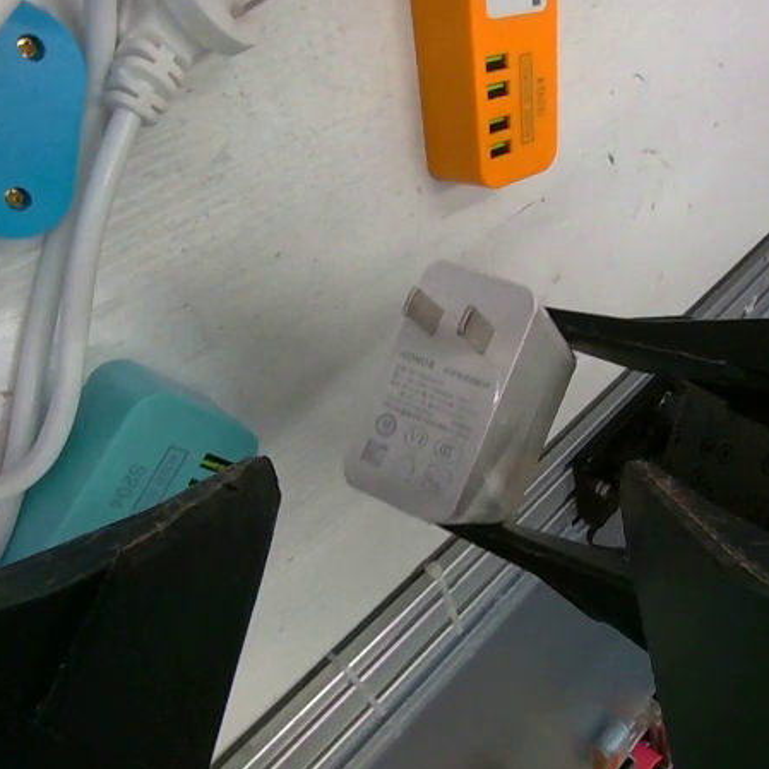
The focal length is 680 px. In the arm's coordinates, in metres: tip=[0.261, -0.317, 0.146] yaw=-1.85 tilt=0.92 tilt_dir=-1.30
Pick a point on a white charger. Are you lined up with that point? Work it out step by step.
White charger: pixel (476, 372)
Going straight down, the gripper lands at: (446, 476)
Offset right in the image: about 0.010 m
Offset up in the image: about 0.023 m
Image right, in the arm's axes = (cos(yaw), sin(yaw)) = (cos(-1.85), sin(-1.85)) = (-0.276, -0.961)
Image up, in the arm's axes = (-sin(yaw), cos(yaw)) = (0.961, -0.276)
Move = offset right * image right + offset up * image up = 0.010 * (-0.276, -0.961) + 0.023 * (0.961, -0.276) = (0.019, -0.016) m
Target = tip + move = (0.261, -0.317) + (0.019, -0.016) = (0.280, -0.333) m
Distance to move = sqrt(0.019^2 + (-0.016)^2) = 0.025 m
Lined up (within 0.02 m)? 0.025 >= 0.02, so no
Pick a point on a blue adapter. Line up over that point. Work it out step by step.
Blue adapter: pixel (149, 437)
Going straight down, the gripper lands at: (446, 476)
Offset right in the image: about -0.026 m
Offset up in the image: about -0.016 m (as if seen from straight overhead; perspective puts the point's pixel above the landing spot)
Image right, in the arm's axes = (cos(yaw), sin(yaw)) = (cos(-1.85), sin(-1.85)) = (-0.276, -0.961)
Image up, in the arm's axes = (-sin(yaw), cos(yaw)) = (0.961, -0.276)
Move = offset right * image right + offset up * image up = -0.026 * (-0.276, -0.961) + (-0.016) * (0.961, -0.276) = (-0.008, 0.029) m
Target = tip + move = (0.261, -0.317) + (-0.008, 0.029) = (0.253, -0.288) m
Distance to move = sqrt((-0.008)^2 + 0.029^2) = 0.030 m
Lined up to begin with (within 0.02 m)? 0.030 >= 0.02, so no
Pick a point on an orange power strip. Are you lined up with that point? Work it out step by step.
Orange power strip: pixel (485, 35)
Going straight down, the gripper lands at: (446, 476)
Offset right in the image: about 0.117 m
Offset up in the image: about 0.094 m
Image right, in the arm's axes = (cos(yaw), sin(yaw)) = (cos(-1.85), sin(-1.85)) = (-0.276, -0.961)
Image up, in the arm's axes = (-sin(yaw), cos(yaw)) = (0.961, -0.276)
Move = offset right * image right + offset up * image up = 0.117 * (-0.276, -0.961) + 0.094 * (0.961, -0.276) = (0.058, -0.138) m
Target = tip + move = (0.261, -0.317) + (0.058, -0.138) = (0.319, -0.455) m
Distance to move = sqrt(0.058^2 + (-0.138)^2) = 0.150 m
Lined up (within 0.02 m)? 0.150 >= 0.02, so no
